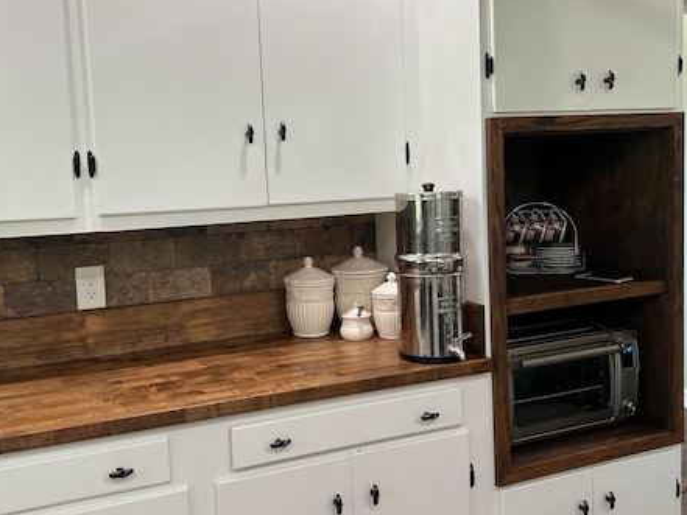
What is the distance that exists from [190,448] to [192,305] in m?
0.67

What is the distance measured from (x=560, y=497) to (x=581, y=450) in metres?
0.16

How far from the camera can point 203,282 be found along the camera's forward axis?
2.36 metres

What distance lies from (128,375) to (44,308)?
40 cm

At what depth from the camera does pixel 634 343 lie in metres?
2.42

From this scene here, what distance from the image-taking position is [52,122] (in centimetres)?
186

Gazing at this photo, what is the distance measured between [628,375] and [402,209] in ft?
3.23

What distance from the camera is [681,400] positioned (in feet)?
7.98

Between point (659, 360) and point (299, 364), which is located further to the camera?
point (659, 360)

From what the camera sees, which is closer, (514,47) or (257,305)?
(514,47)

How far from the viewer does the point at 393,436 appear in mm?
1996

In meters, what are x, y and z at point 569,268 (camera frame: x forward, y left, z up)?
(2.55, -0.79, -0.04)

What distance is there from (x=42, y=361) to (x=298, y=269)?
88cm

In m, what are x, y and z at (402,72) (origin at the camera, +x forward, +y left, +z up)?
(2.28, -0.19, 0.59)

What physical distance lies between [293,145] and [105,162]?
1.84 feet

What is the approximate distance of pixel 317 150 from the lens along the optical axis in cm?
218

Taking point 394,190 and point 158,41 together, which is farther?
point 394,190

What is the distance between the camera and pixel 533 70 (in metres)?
2.09

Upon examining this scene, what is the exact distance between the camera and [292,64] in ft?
6.99

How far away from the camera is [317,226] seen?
2.53m

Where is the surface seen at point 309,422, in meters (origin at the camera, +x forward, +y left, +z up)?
(1.87, 0.09, -0.43)
